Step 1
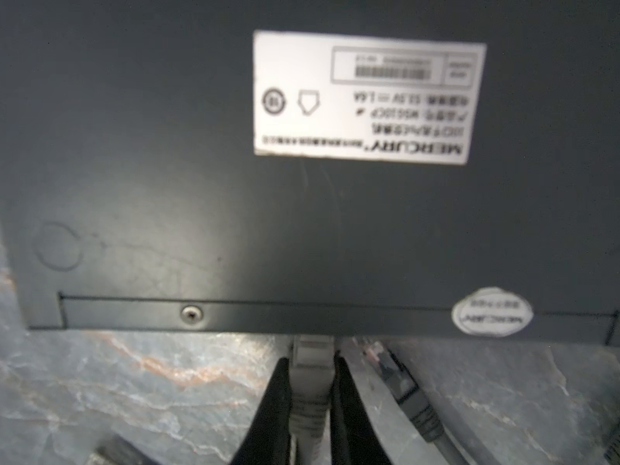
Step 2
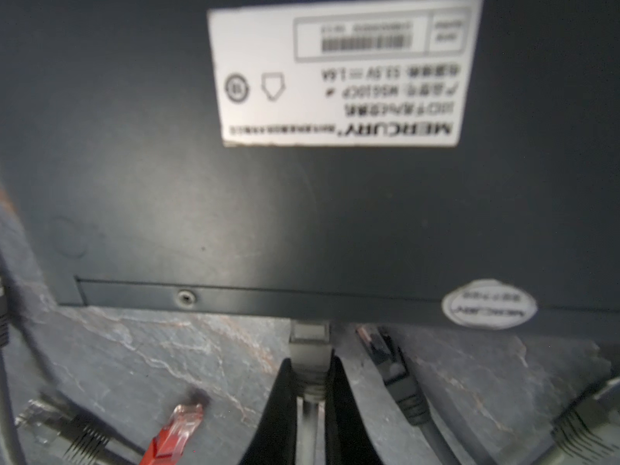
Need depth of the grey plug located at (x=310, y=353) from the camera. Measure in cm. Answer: Around 8.3 cm
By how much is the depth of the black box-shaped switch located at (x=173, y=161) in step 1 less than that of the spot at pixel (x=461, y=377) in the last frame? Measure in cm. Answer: 4.5 cm
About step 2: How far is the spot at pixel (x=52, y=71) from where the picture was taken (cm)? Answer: Around 4.8 cm
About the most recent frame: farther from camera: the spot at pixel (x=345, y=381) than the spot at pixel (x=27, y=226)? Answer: Yep
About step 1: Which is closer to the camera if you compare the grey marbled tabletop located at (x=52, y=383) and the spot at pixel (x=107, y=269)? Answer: The spot at pixel (x=107, y=269)
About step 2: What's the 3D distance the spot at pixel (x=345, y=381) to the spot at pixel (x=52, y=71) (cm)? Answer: Around 9.8 cm
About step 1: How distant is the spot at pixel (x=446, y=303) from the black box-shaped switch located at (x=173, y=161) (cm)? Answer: Around 7.2 cm
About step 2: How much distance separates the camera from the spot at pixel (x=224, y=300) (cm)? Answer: Around 6.4 cm
